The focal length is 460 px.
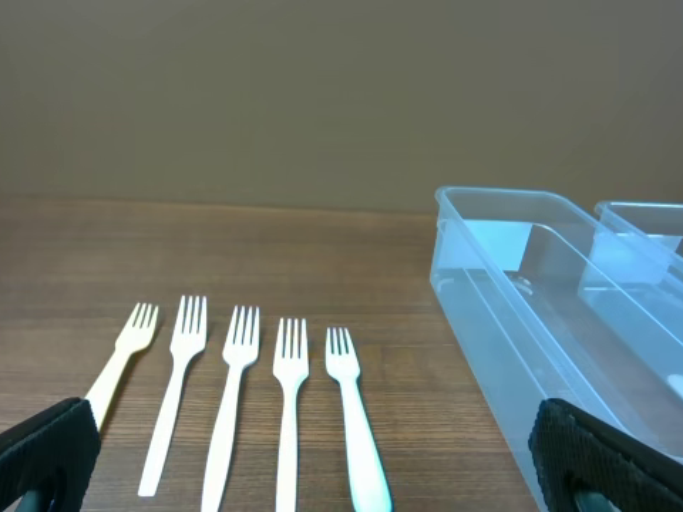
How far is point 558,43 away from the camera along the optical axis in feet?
1.816

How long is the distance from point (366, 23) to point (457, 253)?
0.298 meters

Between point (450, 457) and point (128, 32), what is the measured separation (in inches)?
21.13

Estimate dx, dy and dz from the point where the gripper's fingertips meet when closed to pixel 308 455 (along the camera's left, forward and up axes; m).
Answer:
(0.015, 0.196, -0.093)

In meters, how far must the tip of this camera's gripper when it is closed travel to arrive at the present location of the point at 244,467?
0.214

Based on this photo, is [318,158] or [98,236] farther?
[318,158]

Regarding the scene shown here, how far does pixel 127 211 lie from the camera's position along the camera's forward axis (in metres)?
0.578

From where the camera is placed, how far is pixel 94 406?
300 mm

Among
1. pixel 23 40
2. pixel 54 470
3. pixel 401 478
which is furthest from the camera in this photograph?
pixel 23 40

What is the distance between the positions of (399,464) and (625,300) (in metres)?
0.275

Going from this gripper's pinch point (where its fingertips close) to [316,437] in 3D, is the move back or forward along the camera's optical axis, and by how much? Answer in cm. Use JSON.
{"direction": "forward", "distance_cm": 20.9}

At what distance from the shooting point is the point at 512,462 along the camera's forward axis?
0.304 m

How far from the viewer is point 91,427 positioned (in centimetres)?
9.2

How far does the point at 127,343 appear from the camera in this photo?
0.357m

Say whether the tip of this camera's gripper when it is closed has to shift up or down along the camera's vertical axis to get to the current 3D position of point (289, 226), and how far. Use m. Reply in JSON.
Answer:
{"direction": "up", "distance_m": 0.070}

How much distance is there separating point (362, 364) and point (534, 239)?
0.787 ft

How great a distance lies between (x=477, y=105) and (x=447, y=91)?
0.044 m

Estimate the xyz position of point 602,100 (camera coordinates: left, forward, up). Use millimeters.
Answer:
(-327, 593, 196)

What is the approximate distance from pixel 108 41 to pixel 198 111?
0.400 ft

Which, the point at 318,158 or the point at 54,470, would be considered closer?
the point at 54,470

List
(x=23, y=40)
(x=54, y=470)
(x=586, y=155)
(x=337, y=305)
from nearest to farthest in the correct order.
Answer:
(x=54, y=470), (x=337, y=305), (x=23, y=40), (x=586, y=155)

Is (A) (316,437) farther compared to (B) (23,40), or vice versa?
(B) (23,40)

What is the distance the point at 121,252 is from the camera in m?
0.487

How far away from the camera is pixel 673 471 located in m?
0.066

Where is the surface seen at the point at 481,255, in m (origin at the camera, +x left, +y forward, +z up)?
(-0.103, 0.346, 0.000)

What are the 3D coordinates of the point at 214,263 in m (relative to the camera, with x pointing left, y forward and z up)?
(0.135, 0.485, -0.008)

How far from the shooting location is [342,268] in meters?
0.501
